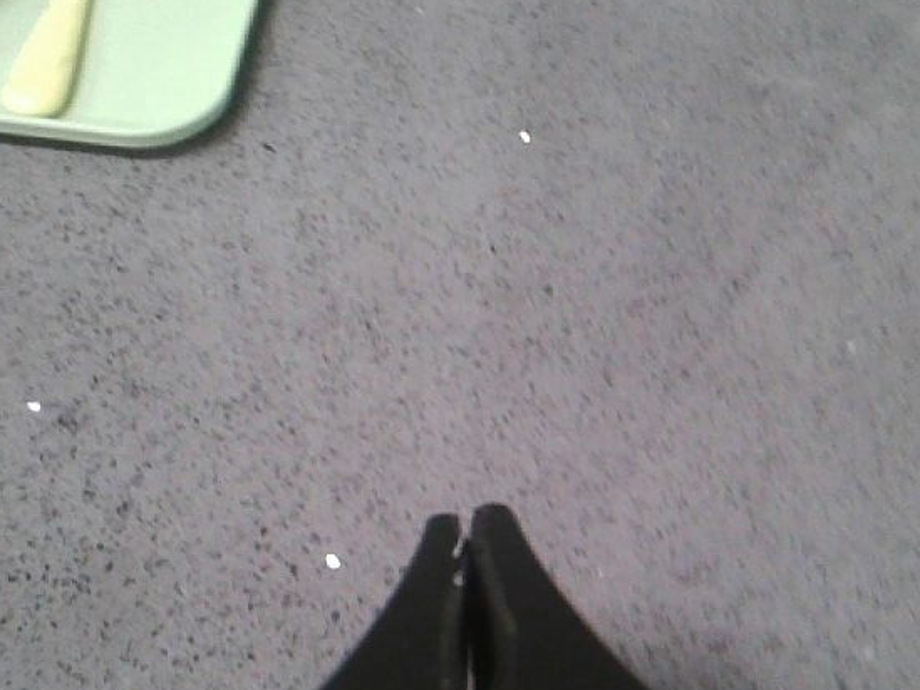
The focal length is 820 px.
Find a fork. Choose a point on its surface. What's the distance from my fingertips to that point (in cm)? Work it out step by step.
Where the fingertips would meet: pixel (483, 573), depth ≈ 11.7 cm
Fork: pixel (52, 44), depth ≈ 34.1 cm
Forward = object depth − fingertip depth = 34.1 − 11.7 = 22.4 cm
Right of the fingertips ≈ -17.1 cm
Down from the fingertips ≈ -15.6 cm
Total distance = √(forward² + right² + down²) = √(22.4² + (-17.1)² + (-15.6)²) = 32.2 cm
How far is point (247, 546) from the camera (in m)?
0.241
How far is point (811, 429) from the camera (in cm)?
28.3
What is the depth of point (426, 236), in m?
0.312
